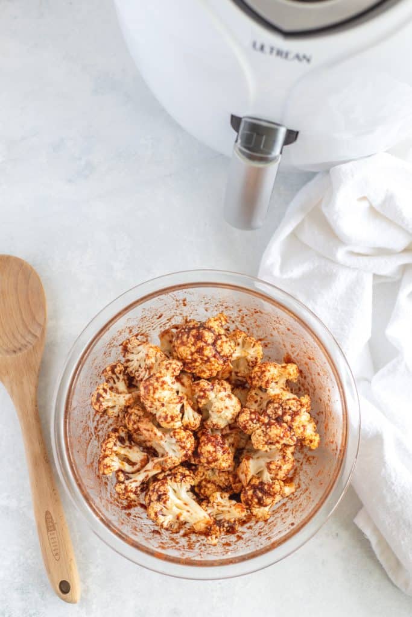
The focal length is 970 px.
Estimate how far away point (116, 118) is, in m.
0.859
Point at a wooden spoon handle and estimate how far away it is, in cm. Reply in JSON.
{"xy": [47, 503], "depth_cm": 81.0}
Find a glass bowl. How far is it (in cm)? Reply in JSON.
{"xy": [280, 344], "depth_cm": 81.1}
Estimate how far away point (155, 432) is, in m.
0.750
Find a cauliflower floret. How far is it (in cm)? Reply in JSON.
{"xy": [280, 423], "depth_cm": 74.3}
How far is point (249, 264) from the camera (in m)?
0.857
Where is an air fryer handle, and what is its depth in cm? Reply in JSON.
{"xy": [253, 170], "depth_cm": 68.7}
